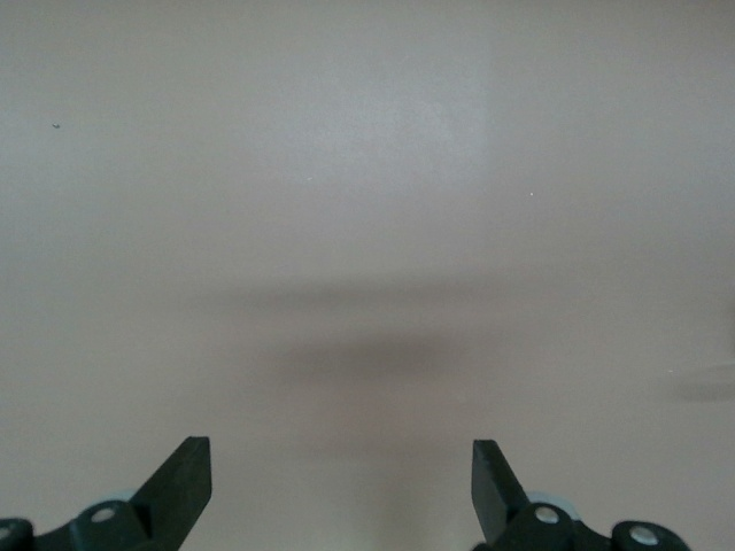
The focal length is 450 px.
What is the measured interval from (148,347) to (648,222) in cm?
67.1

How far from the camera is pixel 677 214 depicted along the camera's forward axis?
1.812 feet

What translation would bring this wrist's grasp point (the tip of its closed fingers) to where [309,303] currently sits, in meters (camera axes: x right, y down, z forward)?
(-0.070, -0.032, 0.418)

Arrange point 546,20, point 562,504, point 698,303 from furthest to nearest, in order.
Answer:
point 562,504, point 698,303, point 546,20

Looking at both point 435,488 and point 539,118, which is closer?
point 539,118

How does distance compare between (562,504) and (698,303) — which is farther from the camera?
(562,504)

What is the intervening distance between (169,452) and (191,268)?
0.898 feet

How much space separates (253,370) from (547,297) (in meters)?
0.40

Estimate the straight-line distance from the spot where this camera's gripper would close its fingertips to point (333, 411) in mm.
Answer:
467

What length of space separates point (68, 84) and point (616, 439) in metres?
0.84

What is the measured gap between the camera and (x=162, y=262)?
574 mm

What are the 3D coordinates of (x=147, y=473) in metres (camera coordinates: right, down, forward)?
(-0.323, 0.279, 0.637)

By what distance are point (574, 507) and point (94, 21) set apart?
893mm

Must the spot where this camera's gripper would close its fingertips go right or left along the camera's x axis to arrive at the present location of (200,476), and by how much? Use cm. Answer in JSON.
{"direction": "left", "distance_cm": 4.5}

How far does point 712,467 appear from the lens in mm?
625

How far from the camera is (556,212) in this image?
55.4 cm

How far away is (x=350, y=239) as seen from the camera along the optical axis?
1.851 ft

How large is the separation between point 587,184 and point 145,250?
56.4 cm

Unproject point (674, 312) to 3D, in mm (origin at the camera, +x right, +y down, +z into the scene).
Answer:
(398, 42, 579)

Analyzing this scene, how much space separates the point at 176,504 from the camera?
12.5cm

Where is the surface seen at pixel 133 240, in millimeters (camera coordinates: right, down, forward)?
(-304, -51, 568)

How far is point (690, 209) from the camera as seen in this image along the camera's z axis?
0.55 metres

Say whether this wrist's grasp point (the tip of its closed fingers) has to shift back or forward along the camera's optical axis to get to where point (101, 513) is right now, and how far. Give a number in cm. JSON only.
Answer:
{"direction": "back", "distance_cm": 6.1}

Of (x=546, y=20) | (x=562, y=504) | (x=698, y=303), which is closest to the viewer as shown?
(x=546, y=20)

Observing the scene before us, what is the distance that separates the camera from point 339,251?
56.8cm

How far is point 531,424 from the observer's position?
0.61 m
